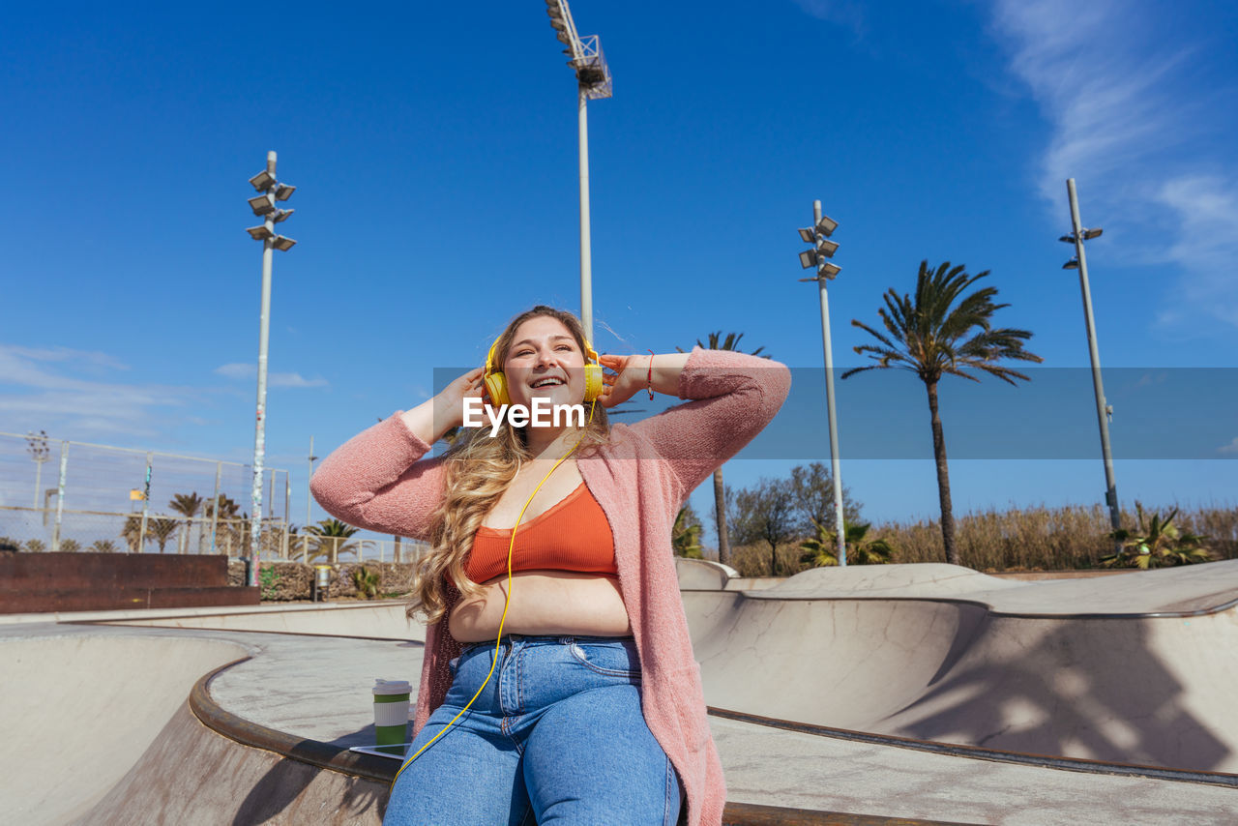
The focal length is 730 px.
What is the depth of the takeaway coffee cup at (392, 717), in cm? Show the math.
Opposite edges: (392, 680), (388, 745)
True size ≈ 26.4 cm
Apparent size = √((392 − 388)² + (745 − 680)²) = 65 px
Depth = focal length × true size / apparent size = 730 × 26.4 / 65 = 296.5 cm
